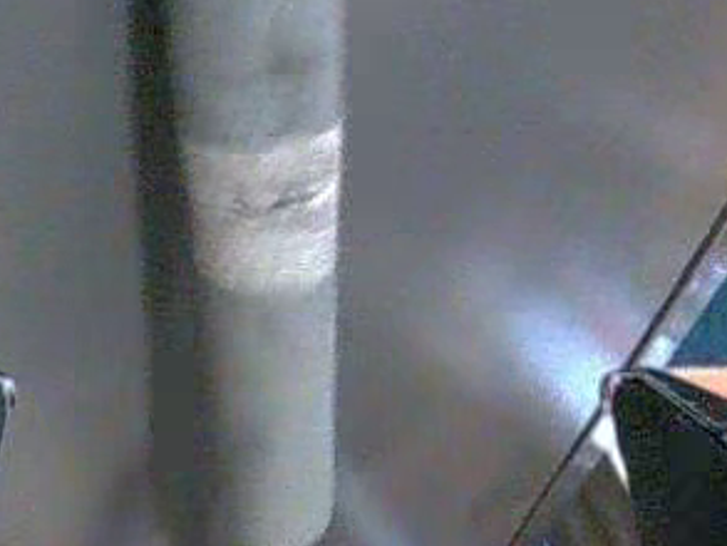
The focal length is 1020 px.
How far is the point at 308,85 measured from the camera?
191mm

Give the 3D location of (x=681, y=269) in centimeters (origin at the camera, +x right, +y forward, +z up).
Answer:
(15.5, 51.3, 0.3)

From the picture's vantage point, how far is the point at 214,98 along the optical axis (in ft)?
0.624

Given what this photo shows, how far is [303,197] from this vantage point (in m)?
0.208

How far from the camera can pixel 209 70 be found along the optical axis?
0.186 metres

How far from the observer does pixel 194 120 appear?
0.641ft

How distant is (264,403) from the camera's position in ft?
0.800

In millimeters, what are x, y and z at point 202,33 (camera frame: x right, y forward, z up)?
(-30, 181, 44)

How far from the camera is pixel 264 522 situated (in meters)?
0.272

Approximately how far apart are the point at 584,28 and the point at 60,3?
0.555 feet

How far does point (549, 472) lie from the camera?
0.644 metres

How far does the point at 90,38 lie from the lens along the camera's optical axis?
0.180 m

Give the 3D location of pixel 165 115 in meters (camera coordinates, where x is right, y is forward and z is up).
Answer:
(-0.042, 0.208, 0.034)
